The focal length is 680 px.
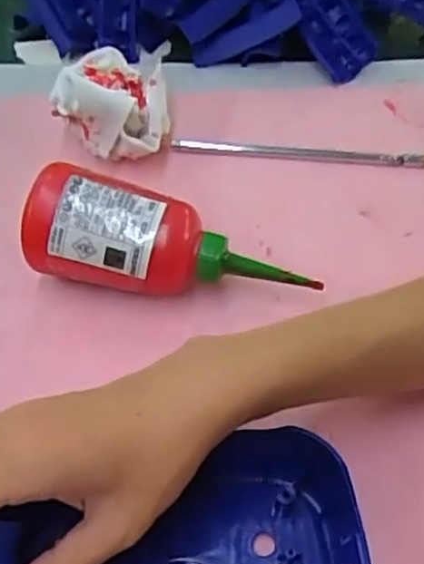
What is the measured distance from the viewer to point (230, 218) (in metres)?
0.461

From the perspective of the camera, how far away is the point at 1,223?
459 millimetres

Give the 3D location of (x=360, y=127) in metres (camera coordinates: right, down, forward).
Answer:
(0.110, -0.111, 0.522)

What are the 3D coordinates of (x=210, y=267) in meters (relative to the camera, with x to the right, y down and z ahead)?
(-0.001, -0.007, 0.403)

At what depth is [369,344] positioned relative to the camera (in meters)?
0.321

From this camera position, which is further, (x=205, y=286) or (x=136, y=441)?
(x=205, y=286)

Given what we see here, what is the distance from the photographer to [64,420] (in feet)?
0.905

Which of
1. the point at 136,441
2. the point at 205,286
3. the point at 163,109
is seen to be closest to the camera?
the point at 136,441

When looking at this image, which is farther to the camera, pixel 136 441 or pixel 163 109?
pixel 163 109

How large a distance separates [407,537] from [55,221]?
9.98 inches

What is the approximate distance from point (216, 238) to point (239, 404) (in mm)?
137

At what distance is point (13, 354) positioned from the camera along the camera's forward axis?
39.6 cm

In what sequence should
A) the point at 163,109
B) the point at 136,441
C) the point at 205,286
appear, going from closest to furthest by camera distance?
1. the point at 136,441
2. the point at 205,286
3. the point at 163,109

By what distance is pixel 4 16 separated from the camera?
1.946ft

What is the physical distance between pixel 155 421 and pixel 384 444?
0.145 m

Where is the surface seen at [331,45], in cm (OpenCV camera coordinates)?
(9.1, -17.4, 54.1)

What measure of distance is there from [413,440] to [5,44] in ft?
1.494

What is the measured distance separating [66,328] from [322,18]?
0.323m

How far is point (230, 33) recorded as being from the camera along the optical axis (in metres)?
0.543

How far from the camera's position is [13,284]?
0.424m

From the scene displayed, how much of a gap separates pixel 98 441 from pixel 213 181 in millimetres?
255

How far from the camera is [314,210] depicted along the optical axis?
18.30 inches
